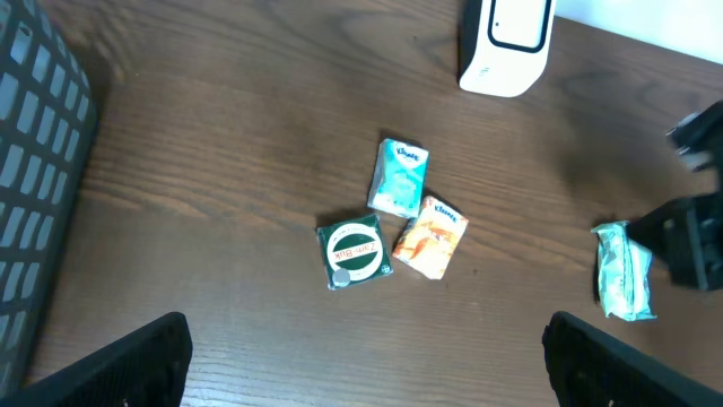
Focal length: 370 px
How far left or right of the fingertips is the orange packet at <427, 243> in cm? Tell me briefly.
Roughly 6.4 cm right.

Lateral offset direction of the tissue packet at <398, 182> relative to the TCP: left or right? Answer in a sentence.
The answer is right.

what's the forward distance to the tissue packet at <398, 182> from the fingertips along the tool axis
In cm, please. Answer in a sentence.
I'd say 27.6 cm.

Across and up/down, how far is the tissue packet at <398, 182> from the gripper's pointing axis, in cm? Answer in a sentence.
The gripper should go 3.4 cm right and 7.3 cm down.

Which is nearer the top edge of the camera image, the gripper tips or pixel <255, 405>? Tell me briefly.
The gripper tips are nearer the top of the camera image than pixel <255, 405>.

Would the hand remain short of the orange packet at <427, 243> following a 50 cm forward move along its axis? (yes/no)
No

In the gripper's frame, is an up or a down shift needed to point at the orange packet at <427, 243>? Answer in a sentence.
In the gripper frame, pointing straight at the orange packet at <427, 243> requires the gripper to move down.

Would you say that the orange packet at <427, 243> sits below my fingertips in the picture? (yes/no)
No.

